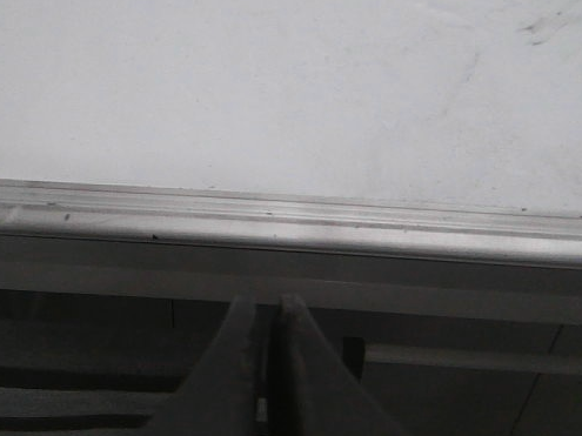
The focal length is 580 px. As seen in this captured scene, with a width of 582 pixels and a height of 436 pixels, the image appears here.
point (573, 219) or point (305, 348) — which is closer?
point (305, 348)

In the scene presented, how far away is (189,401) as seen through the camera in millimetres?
77

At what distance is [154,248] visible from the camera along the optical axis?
0.215m

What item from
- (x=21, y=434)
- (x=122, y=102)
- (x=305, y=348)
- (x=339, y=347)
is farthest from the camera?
(x=21, y=434)

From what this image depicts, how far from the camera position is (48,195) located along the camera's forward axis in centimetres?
21.2

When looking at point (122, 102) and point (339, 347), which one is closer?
point (122, 102)

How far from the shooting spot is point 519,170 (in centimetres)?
22.4

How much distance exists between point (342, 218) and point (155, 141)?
76 millimetres

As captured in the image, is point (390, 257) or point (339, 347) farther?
point (339, 347)

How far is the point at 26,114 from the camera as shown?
215 mm

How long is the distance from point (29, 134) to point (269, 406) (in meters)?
0.155

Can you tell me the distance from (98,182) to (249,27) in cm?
8.3

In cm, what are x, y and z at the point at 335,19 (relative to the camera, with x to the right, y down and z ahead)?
(1.7, -7.7, 22.1)

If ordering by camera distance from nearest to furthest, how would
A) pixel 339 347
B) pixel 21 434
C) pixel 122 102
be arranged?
pixel 122 102, pixel 339 347, pixel 21 434

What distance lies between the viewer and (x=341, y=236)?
214 millimetres

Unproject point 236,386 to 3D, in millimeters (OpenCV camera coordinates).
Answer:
(-7, 23, 81)

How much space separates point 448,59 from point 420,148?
0.037 meters

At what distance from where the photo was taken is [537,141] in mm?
225

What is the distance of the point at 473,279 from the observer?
22.7 cm

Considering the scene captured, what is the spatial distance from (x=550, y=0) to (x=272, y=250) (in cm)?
14.5

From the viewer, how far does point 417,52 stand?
0.730 ft

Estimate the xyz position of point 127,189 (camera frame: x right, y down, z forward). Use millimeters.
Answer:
(-62, -11, 216)

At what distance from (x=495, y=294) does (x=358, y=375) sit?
0.104 meters
